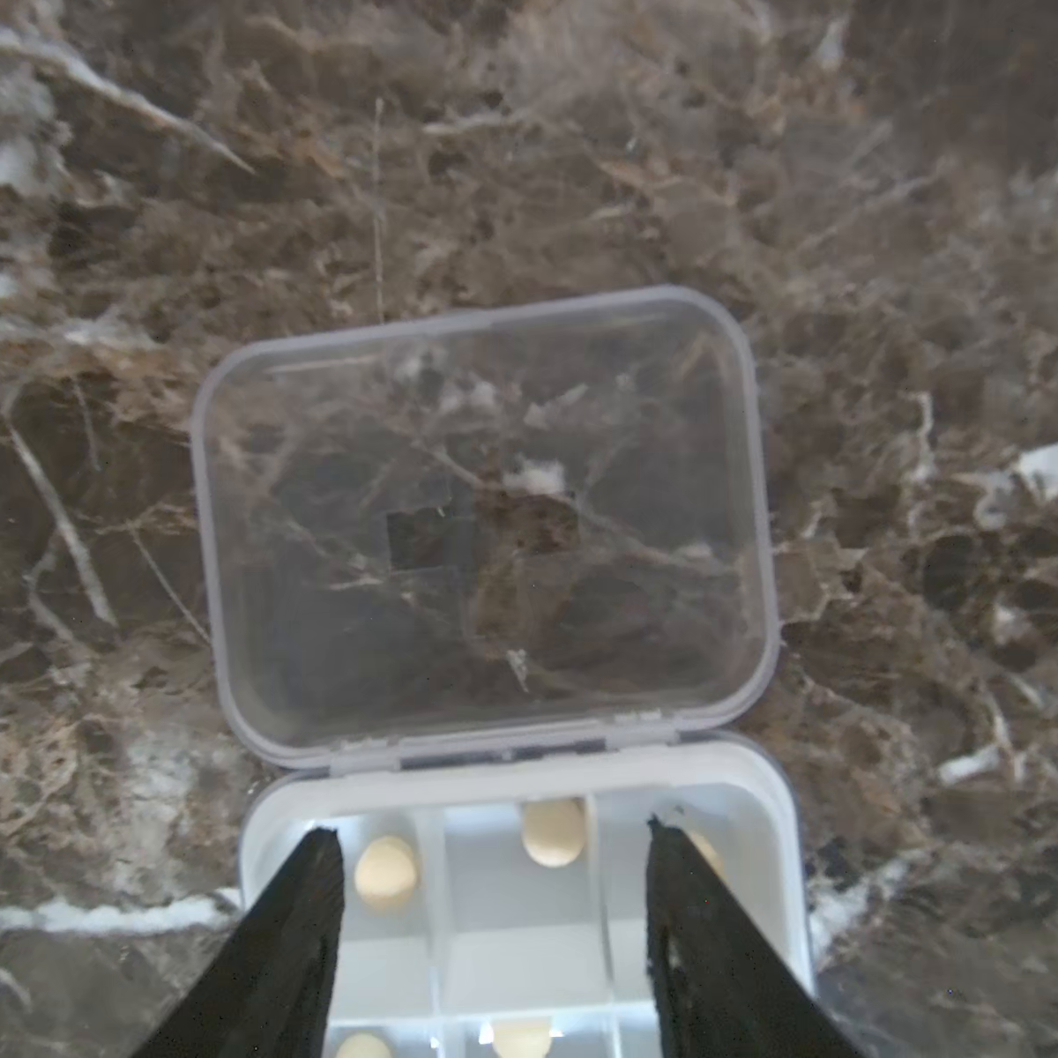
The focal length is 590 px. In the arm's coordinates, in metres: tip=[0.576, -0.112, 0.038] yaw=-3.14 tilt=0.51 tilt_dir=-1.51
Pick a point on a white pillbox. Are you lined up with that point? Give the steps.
White pillbox: at (521, 915)
Where the gripper would land: (494, 817)
Offset right in the picture ≈ 0.005 m
Offset up in the picture ≈ -0.019 m
Picture right, in the arm's axes = (cos(yaw), sin(yaw)) = (cos(-3.14), sin(-3.14)) = (-1.000, -0.002)
Picture up, in the arm's axes = (-sin(yaw), cos(yaw)) = (0.002, -1.000)
Move = offset right × picture right + offset up × picture up = 0.005 × (-1.000, -0.002) + (-0.019) × (0.002, -1.000) = (-0.005, 0.019) m
New position = tip + move = (0.576, -0.112) + (-0.005, 0.019) = (0.571, -0.093) m
Distance to move = √((-0.005)² + 0.019²) = 0.01965 m
Lined up (within 0.02 m)? 0.01965 < 0.02, so yes
